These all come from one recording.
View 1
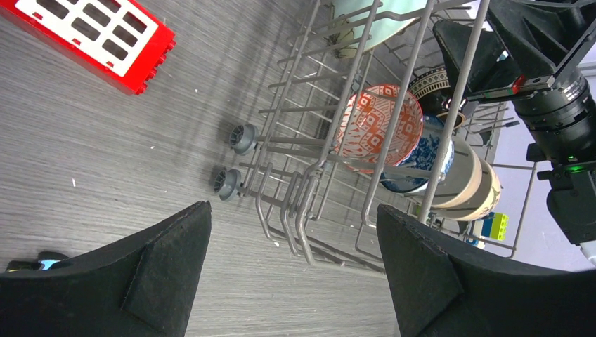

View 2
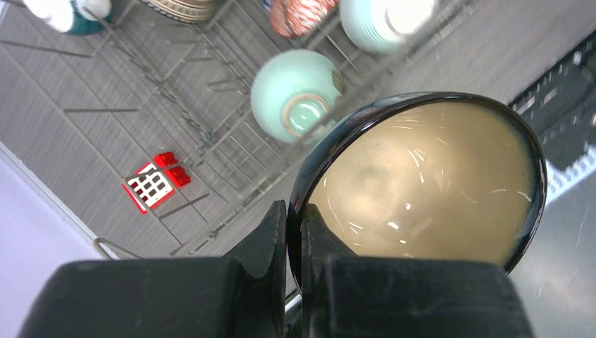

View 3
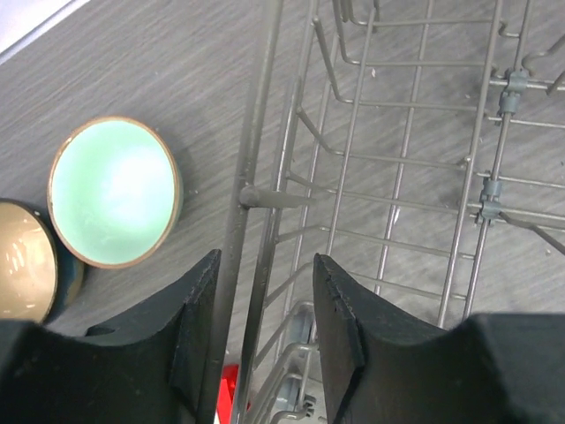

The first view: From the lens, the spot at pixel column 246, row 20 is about 33.9 cm away.
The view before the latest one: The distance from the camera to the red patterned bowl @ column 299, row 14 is 37.2 cm.
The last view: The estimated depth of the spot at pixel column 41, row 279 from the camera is 33.8 cm.
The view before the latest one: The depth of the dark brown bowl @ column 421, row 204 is 17.4 cm.
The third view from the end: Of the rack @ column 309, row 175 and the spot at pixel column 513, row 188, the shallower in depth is the rack @ column 309, row 175.
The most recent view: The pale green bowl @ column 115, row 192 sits 32.3 cm from the camera.
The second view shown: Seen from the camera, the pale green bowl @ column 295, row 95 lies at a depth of 33.3 cm.
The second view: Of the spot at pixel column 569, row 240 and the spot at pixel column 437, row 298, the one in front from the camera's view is the spot at pixel column 437, row 298.
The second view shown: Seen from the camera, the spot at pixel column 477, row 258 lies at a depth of 16.2 cm.
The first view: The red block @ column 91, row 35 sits 22.7 cm from the camera.
